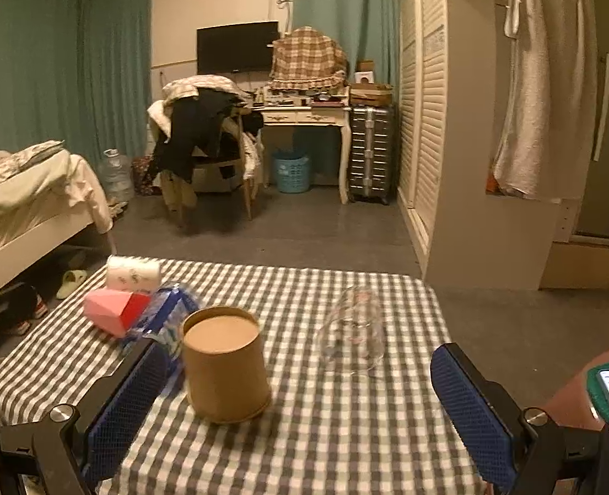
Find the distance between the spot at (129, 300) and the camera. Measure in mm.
Maybe 369 mm.
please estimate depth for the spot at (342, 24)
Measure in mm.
I'd estimate 2327 mm.
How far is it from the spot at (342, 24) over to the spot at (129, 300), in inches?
108.8 in or so.
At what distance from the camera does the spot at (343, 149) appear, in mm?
Roughly 2342 mm from the viewpoint.
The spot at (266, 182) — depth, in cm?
Looks like 287.3 cm.
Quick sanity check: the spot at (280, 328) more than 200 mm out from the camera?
yes
